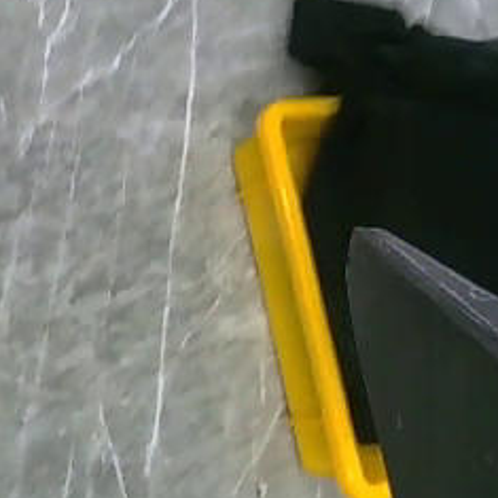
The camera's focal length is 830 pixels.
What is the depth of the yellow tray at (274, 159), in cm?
51.2
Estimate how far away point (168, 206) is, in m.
0.540
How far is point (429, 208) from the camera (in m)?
0.493
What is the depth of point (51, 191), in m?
0.503
